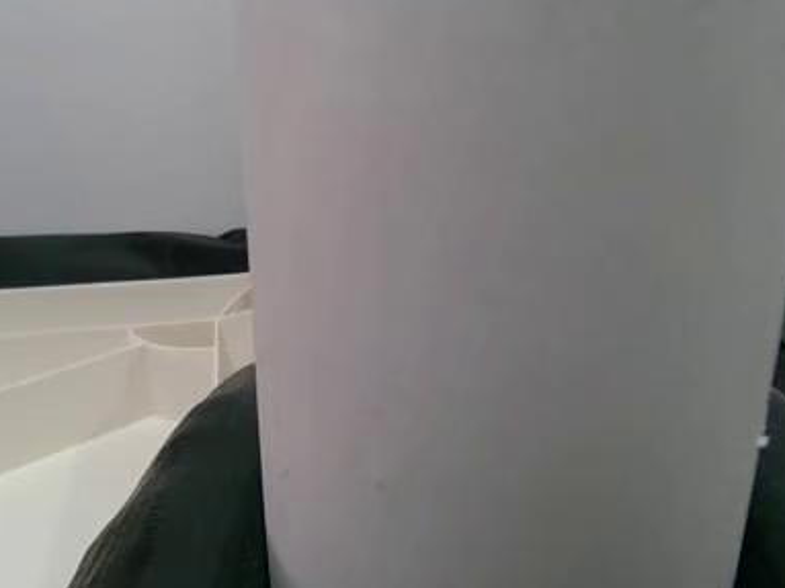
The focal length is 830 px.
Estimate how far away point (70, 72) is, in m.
0.478
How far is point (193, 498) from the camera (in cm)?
6.1
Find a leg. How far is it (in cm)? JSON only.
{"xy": [529, 224], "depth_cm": 5.1}
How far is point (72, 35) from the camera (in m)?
0.472
